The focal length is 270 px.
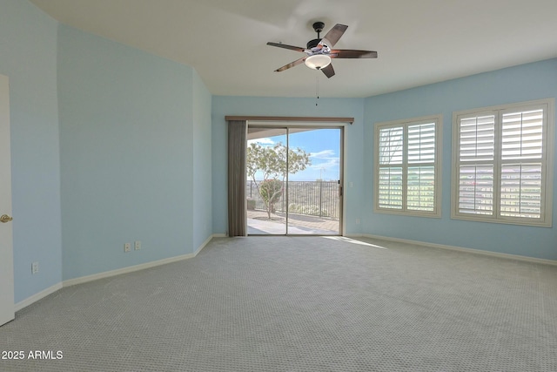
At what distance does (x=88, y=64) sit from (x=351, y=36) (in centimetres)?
312

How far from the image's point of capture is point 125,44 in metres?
3.40

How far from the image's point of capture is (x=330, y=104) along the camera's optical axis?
561cm

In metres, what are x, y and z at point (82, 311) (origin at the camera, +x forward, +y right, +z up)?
(2.45, -1.81, -1.16)

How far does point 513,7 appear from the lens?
2617mm

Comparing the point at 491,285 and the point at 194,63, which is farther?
the point at 194,63

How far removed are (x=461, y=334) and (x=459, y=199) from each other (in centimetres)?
311

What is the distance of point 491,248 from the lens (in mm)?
4293

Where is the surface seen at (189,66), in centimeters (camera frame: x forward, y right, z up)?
(407, -137, 183)

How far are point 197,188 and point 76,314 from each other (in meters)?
2.37

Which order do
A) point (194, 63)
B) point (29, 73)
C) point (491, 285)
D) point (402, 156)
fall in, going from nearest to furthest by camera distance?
point (29, 73) < point (491, 285) < point (194, 63) < point (402, 156)

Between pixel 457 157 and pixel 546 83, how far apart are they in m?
1.46

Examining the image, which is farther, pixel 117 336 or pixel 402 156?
pixel 402 156

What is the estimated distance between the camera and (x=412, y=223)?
5094 mm

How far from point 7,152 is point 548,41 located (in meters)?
5.92

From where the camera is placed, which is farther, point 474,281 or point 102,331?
point 474,281

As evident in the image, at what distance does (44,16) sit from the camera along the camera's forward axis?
2744 millimetres

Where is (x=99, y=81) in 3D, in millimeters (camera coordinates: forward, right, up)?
(3203, -2161, 1262)

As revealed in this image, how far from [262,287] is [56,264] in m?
2.28

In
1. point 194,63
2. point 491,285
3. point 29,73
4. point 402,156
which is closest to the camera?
point 29,73

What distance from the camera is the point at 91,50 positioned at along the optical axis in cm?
313

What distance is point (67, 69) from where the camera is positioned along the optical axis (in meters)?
2.97

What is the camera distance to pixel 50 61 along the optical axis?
2.82 meters
